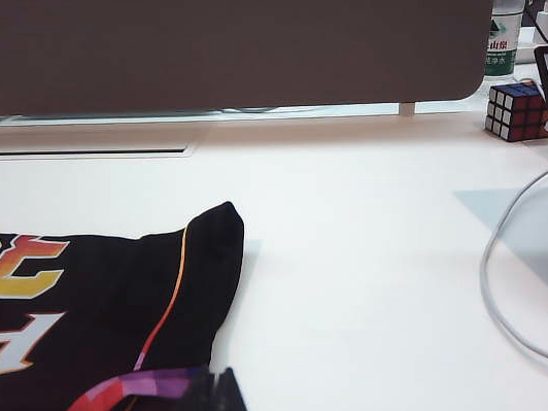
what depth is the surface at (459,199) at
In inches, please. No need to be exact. 19 inches.
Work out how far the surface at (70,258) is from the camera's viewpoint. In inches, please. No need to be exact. 16 inches.
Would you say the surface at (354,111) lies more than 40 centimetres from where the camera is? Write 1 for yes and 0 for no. 1
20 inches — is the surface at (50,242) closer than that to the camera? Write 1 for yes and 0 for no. 1
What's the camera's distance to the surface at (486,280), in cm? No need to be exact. 36 centimetres.
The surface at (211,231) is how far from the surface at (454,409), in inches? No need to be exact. 9 inches.
